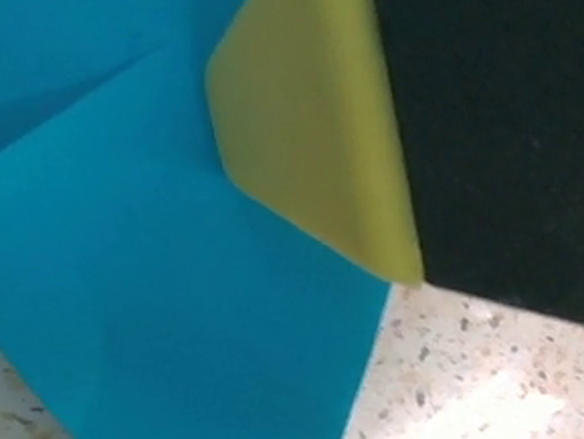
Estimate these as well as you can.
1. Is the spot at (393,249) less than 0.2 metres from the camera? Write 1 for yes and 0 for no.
1
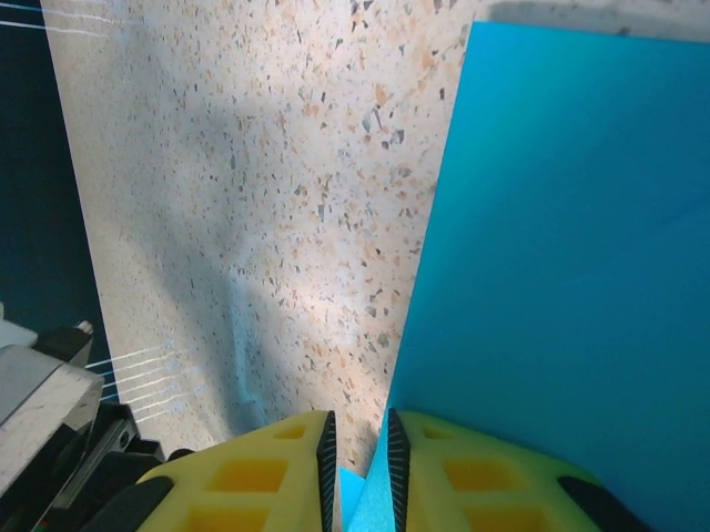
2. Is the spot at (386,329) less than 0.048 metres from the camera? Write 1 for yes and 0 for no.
0
